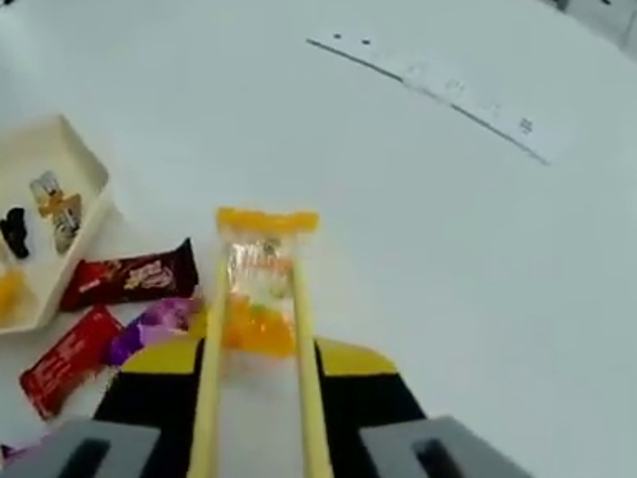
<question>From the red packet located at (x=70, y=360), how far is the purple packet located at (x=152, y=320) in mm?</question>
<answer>60 mm.</answer>
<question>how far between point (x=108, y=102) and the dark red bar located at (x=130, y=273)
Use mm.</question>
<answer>211 mm.</answer>
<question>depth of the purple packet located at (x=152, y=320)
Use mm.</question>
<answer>174 mm.</answer>
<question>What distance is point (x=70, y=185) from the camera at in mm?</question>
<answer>224 mm.</answer>
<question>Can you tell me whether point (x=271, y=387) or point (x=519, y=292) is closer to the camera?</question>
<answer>Point (x=271, y=387).</answer>
